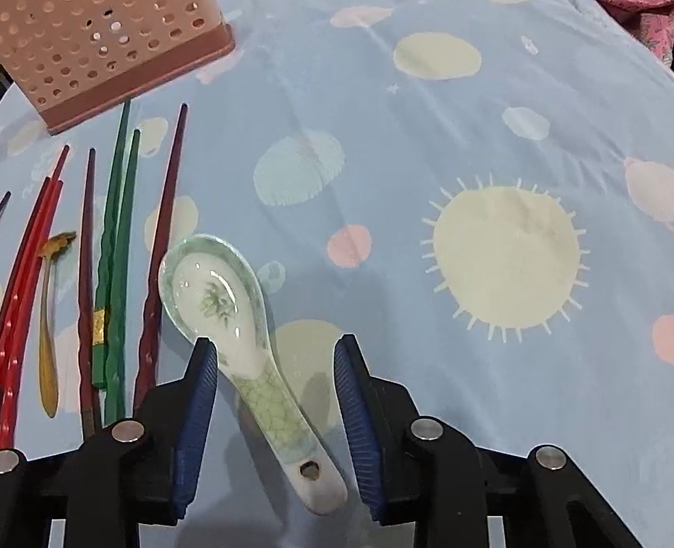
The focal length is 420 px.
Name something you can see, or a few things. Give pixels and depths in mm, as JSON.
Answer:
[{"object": "white spoon", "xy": [230, 312], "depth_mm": 151}, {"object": "pale blue cloth", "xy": [509, 74], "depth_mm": 204}]

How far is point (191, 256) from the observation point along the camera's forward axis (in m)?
0.156

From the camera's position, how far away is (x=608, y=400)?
118 millimetres

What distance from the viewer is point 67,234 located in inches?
8.46

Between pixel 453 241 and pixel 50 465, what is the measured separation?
0.489ft

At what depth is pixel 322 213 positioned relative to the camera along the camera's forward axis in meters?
0.181

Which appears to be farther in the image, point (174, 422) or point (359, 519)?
point (359, 519)

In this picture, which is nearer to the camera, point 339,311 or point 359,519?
point 359,519

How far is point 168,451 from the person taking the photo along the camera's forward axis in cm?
7.3

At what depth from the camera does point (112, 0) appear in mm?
222

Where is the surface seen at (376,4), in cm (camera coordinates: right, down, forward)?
(3.8, -20.5, 27.8)

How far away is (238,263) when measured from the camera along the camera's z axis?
0.518ft

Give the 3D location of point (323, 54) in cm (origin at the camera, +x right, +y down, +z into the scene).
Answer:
(-0.5, -14.2, 24.9)

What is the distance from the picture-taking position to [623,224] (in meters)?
0.146

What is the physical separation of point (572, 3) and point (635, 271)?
0.235 meters

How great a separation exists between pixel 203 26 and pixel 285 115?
12.8 centimetres

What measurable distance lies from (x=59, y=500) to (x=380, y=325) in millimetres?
116

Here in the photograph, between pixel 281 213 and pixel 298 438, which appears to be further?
pixel 281 213
